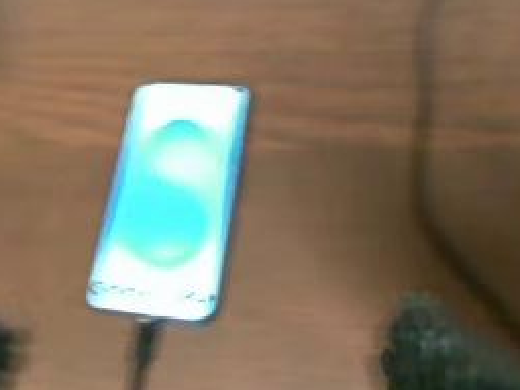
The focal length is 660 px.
### Could you tell me the width of the phone at pixel (164, 248)?
a. 7.8 centimetres
b. 15.4 centimetres
a

### The phone at pixel (164, 248) is how far from the camera?
a. 39.8 centimetres
b. 24.1 centimetres
a

